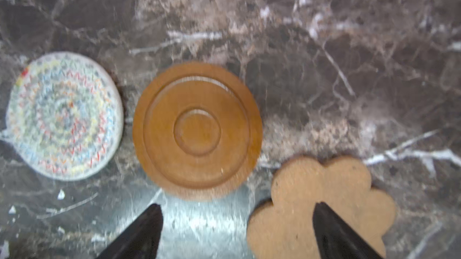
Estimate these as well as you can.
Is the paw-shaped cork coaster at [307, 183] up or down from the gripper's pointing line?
Shift down.

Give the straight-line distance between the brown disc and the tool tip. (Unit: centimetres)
That's about 8.0 centimetres.

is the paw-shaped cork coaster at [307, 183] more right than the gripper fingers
yep

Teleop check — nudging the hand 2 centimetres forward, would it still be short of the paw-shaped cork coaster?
yep

